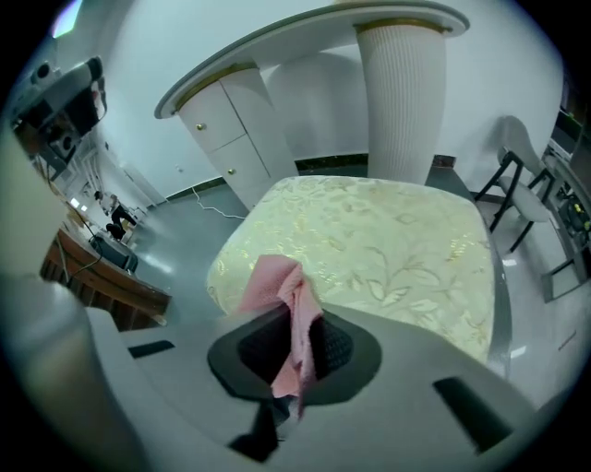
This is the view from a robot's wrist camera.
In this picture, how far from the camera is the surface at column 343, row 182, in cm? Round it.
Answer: 19 centimeters
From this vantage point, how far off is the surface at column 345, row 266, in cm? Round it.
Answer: 12 centimeters
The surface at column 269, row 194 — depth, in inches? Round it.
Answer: 9 inches
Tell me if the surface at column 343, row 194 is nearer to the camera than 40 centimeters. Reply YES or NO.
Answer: YES
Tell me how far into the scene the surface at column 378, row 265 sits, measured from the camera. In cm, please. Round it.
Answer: 11 centimeters
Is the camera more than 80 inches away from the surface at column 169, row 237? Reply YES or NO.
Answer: NO
